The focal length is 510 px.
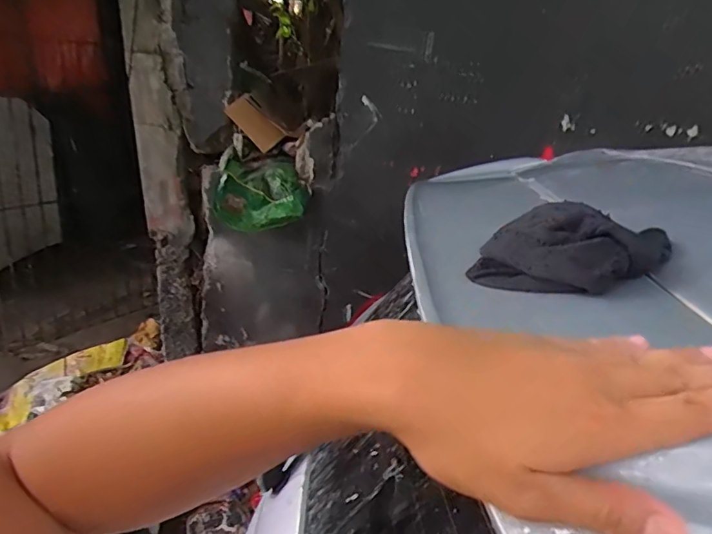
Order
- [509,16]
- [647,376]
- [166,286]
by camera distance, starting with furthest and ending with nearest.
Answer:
1. [166,286]
2. [509,16]
3. [647,376]

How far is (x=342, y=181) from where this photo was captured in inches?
70.48

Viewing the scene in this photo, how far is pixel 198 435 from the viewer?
0.270 m

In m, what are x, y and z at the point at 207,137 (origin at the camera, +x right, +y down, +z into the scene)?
(-0.559, -0.486, 1.904)

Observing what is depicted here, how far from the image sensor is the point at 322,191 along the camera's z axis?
1813 millimetres

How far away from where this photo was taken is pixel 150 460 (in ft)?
0.923

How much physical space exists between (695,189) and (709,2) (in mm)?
1409

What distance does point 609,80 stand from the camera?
1.592m

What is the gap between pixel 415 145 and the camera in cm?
170.8

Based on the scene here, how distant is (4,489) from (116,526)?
6.4 centimetres

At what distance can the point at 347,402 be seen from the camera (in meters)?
0.226

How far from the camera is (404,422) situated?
22.4 centimetres

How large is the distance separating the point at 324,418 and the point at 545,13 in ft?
5.331

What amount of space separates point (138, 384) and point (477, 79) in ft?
5.162

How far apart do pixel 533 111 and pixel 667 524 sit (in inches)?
64.00

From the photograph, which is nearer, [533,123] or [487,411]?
[487,411]

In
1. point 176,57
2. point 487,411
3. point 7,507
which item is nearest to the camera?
point 487,411

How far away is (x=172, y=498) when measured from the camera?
0.292 metres

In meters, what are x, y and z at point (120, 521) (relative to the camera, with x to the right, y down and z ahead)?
(-0.138, 0.149, 0.296)

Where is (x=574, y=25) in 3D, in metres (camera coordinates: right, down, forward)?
(0.664, -0.735, 1.540)

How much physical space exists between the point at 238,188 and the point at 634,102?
133.8cm

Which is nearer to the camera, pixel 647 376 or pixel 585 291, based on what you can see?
pixel 647 376

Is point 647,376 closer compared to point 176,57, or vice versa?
point 647,376
